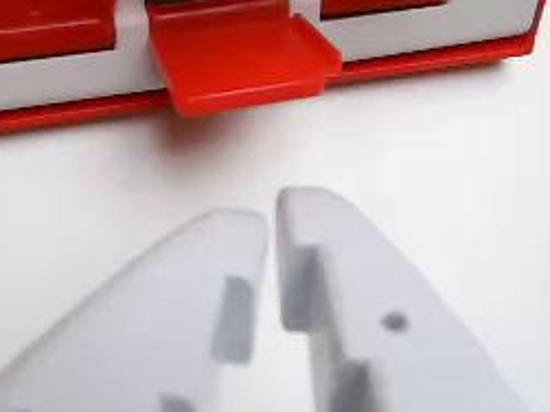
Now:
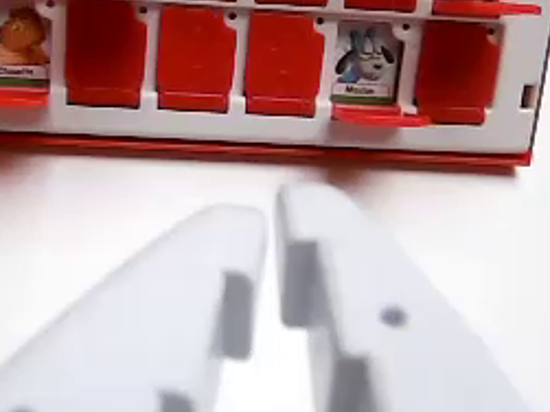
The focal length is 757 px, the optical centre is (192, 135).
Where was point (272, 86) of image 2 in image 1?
[14, 6]
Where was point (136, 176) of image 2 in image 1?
out of view
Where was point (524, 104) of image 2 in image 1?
out of view
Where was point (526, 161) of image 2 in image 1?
[527, 46]
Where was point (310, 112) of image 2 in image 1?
[106, 41]
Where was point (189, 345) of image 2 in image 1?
on the gripper
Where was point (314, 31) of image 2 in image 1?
out of view
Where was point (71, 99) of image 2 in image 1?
out of view
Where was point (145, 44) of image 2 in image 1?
out of view
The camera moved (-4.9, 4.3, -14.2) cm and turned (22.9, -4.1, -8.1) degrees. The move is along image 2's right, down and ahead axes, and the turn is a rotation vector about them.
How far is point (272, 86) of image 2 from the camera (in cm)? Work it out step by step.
Same point in image 1: (14, 6)
Lens distortion: small
With the camera's turn undone = (14, 6) rotated by (-22.9, 4.1, 8.1) degrees = (68, 292)
Shift in y = 292 − 86 = 206 px
Pixels from centre = 292 − 135 = 157 px
Depth = (focal length × move down − pixels from centre × move ahead) / shift = (757 × 4.3 − 157 × (-14.2)) / 206 = (3255.1 − (-2229.4)) / 206 = 5484.5 / 206 = 26.6 cm
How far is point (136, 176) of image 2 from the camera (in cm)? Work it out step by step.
Same point in image 1: out of view, so can't triangulate
Estimated depth ≈ 27.0 cm
